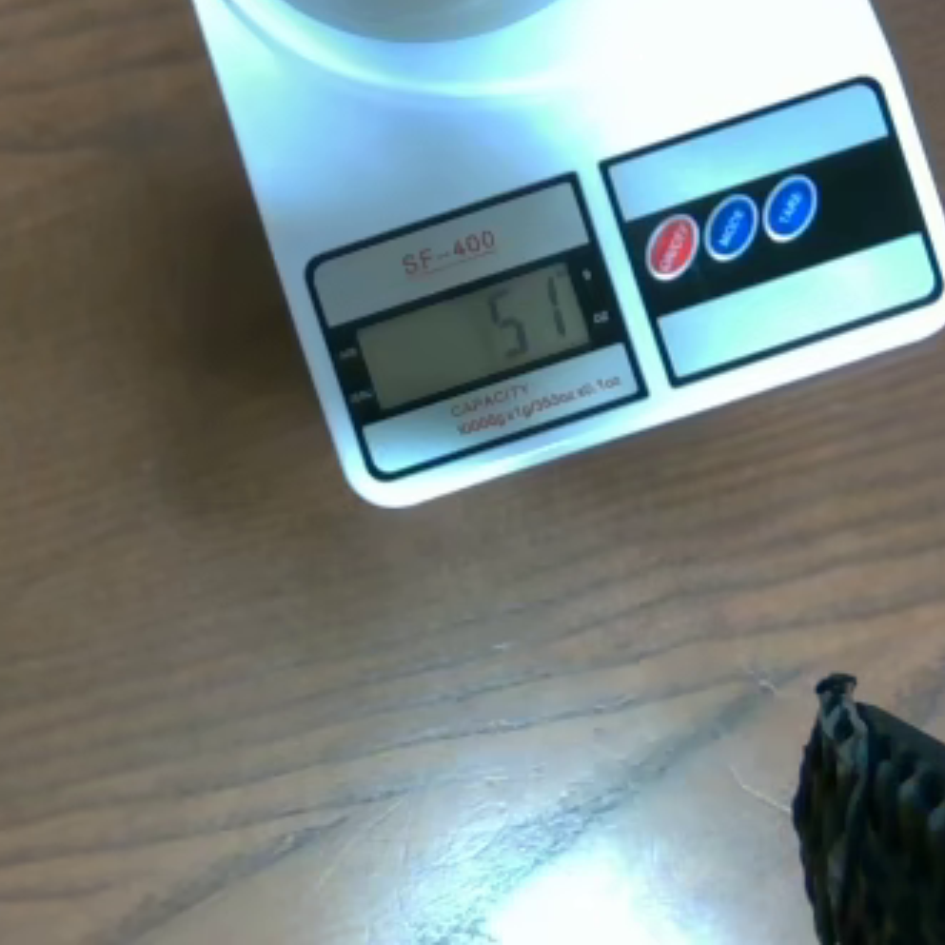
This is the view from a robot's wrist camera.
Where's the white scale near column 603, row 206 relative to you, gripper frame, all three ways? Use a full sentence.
0.054 meters to the right, 0.025 meters up and 0.147 meters forward to get there.
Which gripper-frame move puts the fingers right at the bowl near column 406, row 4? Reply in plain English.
0.007 meters to the right, 0.068 meters up and 0.132 meters forward to reach the bowl.
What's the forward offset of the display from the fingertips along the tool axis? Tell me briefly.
Approximately 0.135 meters.
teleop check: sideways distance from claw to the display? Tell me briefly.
It's 0.029 meters to the right.
